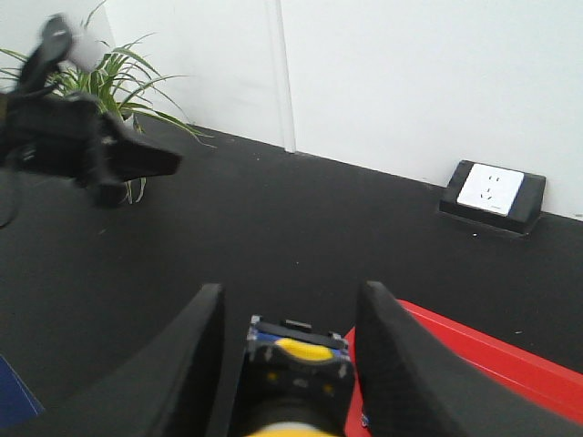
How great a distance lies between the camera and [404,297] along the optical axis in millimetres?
650

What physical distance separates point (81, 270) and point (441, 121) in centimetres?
70.8

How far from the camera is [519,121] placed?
2.491 feet

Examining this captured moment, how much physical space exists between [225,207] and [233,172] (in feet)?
0.532

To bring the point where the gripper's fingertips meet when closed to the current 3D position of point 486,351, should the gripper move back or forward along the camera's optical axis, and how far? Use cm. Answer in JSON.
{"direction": "forward", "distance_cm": 40.0}

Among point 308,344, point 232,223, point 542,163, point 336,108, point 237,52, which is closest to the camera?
point 308,344

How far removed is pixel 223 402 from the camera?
53.8cm

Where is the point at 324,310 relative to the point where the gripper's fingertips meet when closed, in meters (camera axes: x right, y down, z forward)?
(0.046, 0.123, 0.524)

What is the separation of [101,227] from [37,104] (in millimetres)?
620

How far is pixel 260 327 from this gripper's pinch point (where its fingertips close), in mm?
9

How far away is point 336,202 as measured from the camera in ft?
2.961

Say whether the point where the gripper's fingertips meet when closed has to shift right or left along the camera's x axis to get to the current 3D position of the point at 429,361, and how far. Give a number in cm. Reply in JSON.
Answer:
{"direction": "right", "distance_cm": 2.4}

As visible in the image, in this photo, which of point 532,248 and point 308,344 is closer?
point 308,344

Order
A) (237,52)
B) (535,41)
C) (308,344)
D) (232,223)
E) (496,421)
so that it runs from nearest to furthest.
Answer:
(496,421), (308,344), (535,41), (232,223), (237,52)

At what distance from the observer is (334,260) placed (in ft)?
2.430

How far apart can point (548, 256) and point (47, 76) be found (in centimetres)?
69.6

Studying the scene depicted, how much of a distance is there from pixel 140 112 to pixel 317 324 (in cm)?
85.8

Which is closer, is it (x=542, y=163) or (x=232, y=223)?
(x=542, y=163)

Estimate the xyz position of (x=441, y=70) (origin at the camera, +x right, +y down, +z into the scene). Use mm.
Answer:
(265, -237, 807)

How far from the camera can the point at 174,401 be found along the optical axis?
0.227ft

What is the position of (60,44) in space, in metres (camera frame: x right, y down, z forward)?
(-0.163, -0.113, 0.320)

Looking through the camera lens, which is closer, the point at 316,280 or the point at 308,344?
the point at 308,344

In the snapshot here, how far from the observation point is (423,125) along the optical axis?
88.0 centimetres

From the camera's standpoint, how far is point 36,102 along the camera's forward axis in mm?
340

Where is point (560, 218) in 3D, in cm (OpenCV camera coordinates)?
(45.5, 2.6, 77.2)

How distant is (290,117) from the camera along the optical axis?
3.639 feet

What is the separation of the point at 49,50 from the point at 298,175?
725 mm
